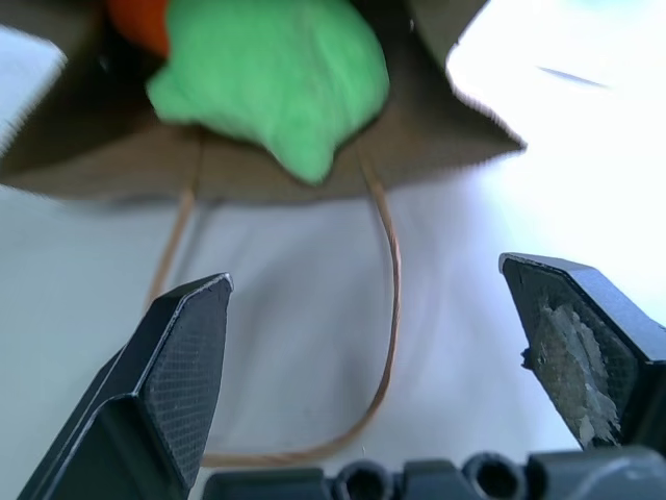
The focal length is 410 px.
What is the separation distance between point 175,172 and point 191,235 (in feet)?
0.083

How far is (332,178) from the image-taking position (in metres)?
0.157

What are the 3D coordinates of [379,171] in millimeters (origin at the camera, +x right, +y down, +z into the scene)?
(19, -29, 154)

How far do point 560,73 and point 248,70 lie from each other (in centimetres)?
17.6

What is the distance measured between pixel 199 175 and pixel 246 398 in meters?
0.084

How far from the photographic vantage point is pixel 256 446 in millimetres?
109

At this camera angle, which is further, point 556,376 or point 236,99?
point 236,99

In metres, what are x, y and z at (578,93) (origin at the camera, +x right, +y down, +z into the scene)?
(0.129, -0.081, 0.209)

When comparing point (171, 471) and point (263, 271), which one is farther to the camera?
point (263, 271)

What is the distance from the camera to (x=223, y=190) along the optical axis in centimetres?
15.5

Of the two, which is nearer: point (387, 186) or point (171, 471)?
point (171, 471)

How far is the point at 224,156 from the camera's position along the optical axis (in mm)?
161

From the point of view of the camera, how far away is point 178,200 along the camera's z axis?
16.0 centimetres

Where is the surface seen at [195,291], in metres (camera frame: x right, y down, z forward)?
(-0.027, 0.008, 0.083)

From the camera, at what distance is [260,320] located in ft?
0.432

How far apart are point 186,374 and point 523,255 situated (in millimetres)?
80

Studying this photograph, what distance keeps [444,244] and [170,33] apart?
0.120 m

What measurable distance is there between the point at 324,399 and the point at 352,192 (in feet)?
0.256

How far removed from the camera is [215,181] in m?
0.156

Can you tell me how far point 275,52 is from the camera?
0.142m

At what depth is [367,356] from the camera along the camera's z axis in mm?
125
